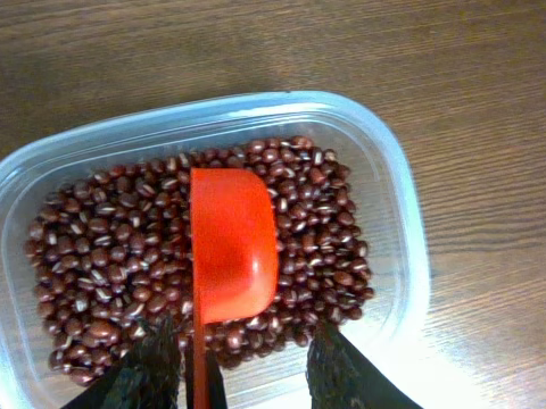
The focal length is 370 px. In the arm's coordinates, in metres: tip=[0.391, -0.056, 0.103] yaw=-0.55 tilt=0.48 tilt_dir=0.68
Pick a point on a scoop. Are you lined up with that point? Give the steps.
Scoop: at (233, 222)
Spot straight below the gripper: (228, 296)
Gap right in the image ≈ 0.002 m
Gap up in the image ≈ 0.028 m
Image right, in the arm's axes = (cos(yaw), sin(yaw)) = (cos(-0.55), sin(-0.55)) = (0.853, -0.523)
Image up, in the arm's axes = (-sin(yaw), cos(yaw)) = (0.523, 0.853)
Move = gap right × image right + gap up × image up = 0.002 × (0.853, -0.523) + 0.028 × (0.523, 0.853) = (0.016, 0.023) m
Goal = tip + move = (0.391, -0.056) + (0.016, 0.023) = (0.407, -0.033) m
Distance to move = √(0.016² + 0.023²) = 0.028 m
Lined up (within 0.02 m)? 0.028 ≥ 0.02, so no
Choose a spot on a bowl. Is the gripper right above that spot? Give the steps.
Bowl: at (218, 123)
Spot straight below the gripper: (228, 296)
Gap right in the image ≈ -0.006 m
Gap up in the image ≈ 0.065 m
Image right, in the arm's axes = (cos(yaw), sin(yaw)) = (cos(-0.55), sin(-0.55)) = (0.853, -0.523)
Image up, in the arm's axes = (-sin(yaw), cos(yaw)) = (0.523, 0.853)
Move = gap right × image right + gap up × image up = -0.006 × (0.853, -0.523) + 0.065 × (0.523, 0.853) = (0.029, 0.059) m
Goal = tip + move = (0.391, -0.056) + (0.029, 0.059) = (0.420, 0.003) m
Distance to move = √(0.029² + 0.059²) = 0.066 m
Lined up (within 0.02 m)? 0.066 ≥ 0.02, so no
